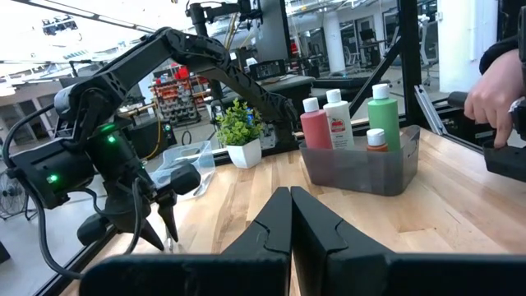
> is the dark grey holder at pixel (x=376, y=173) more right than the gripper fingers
Yes.
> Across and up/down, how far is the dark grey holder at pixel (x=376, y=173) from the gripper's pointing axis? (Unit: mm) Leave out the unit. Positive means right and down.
171, 127
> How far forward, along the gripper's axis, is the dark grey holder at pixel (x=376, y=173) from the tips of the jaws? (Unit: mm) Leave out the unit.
299
